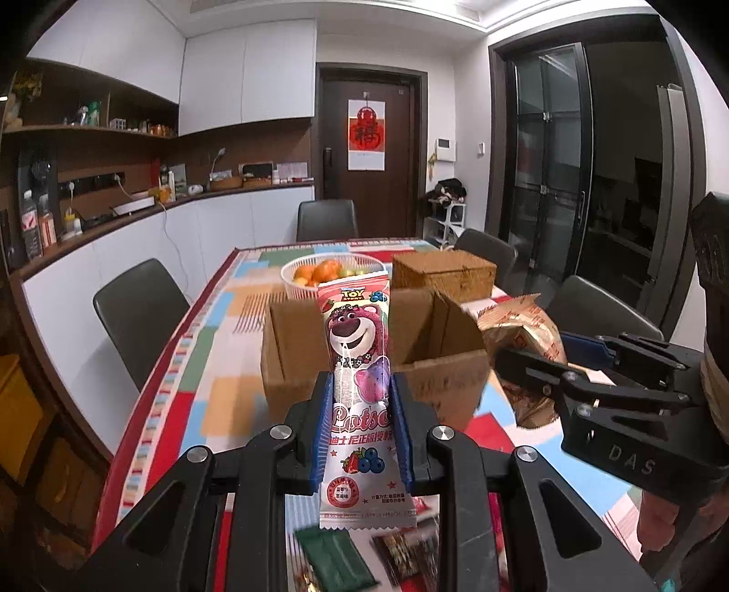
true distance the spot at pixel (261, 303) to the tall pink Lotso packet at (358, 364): 61cm.
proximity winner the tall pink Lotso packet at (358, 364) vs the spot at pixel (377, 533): The tall pink Lotso packet at (358, 364).
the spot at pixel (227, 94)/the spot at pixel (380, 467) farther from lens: The spot at pixel (227, 94).
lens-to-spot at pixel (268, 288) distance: 76cm.
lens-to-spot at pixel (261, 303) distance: 68cm.
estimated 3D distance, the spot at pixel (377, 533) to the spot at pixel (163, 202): 188cm.
